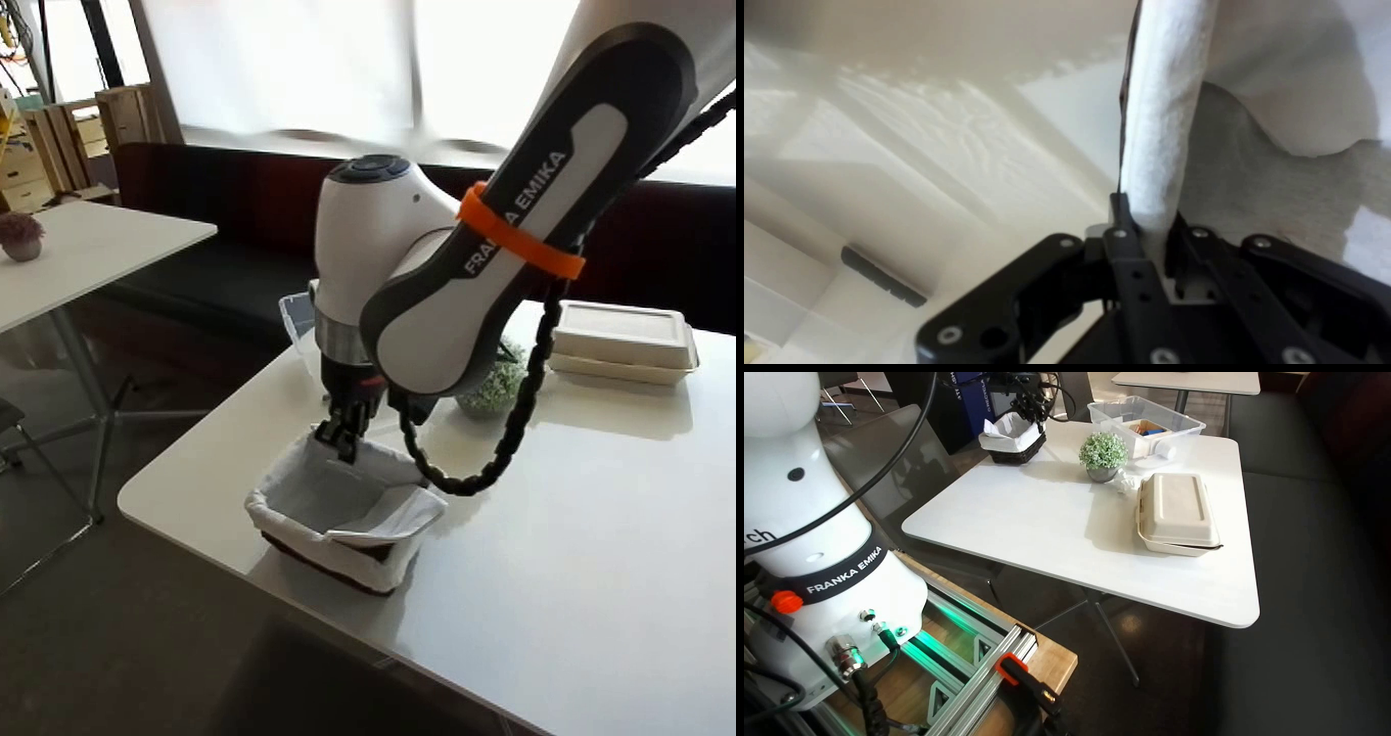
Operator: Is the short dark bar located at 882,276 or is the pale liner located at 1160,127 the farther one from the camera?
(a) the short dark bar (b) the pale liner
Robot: a
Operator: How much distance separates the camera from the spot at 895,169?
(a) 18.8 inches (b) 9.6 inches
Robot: b
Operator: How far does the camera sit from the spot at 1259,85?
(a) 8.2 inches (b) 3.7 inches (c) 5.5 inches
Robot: a
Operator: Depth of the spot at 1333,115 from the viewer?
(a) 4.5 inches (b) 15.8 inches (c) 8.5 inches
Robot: c
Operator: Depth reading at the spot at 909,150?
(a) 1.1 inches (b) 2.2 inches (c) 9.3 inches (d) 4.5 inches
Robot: c
